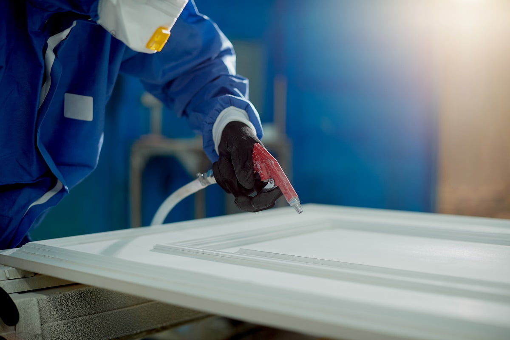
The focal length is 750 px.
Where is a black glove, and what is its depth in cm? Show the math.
Position in the image: (241, 169)
Opposite edges: (227, 124), (256, 211)
Size in the image = √((256 - 227)² + (211 - 124)²) = 92 px
Real size ≈ 15.8 cm
Distance = focal length × real size / size in the image = 750 × 15.8 / 92 = 128.8 cm
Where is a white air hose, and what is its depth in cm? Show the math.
Position in the image: (182, 196)
Opposite edges: (150, 222), (212, 171)
Size in the image = √((212 - 150)² + (222 - 171)²) = 80 px
Real size ≈ 15.1 cm
Distance = focal length × real size / size in the image = 750 × 15.1 / 80 = 141.6 cm
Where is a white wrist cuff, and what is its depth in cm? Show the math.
Position in the image: (227, 119)
Opposite edges: (212, 135), (245, 111)
Size in the image = √((245 - 212)² + (135 - 111)²) = 41 px
Real size ≈ 7.3 cm
Distance = focal length × real size / size in the image = 750 × 7.3 / 41 = 133.5 cm
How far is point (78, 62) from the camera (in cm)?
133.4
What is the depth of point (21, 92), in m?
1.23
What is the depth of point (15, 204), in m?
1.24
